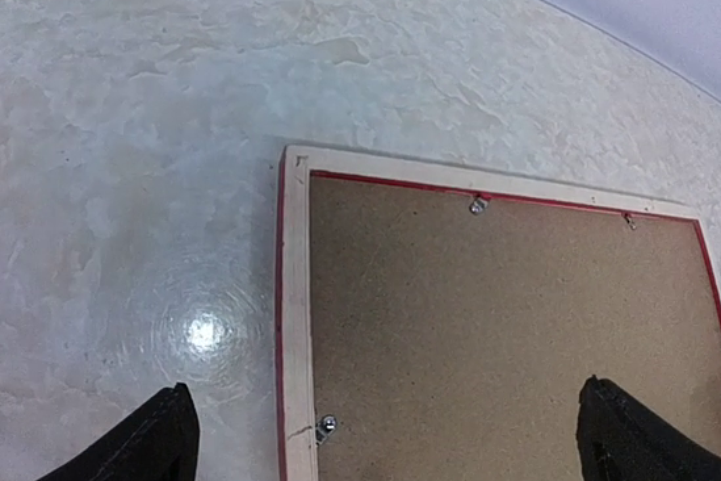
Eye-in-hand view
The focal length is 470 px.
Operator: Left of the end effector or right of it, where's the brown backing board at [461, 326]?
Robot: right
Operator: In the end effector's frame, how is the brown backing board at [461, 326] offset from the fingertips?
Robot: right 4.8cm, down 10.4cm and forward 13.9cm
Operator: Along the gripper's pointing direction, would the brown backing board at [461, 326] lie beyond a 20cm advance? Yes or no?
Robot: no
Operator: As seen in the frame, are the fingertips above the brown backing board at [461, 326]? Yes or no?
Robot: no
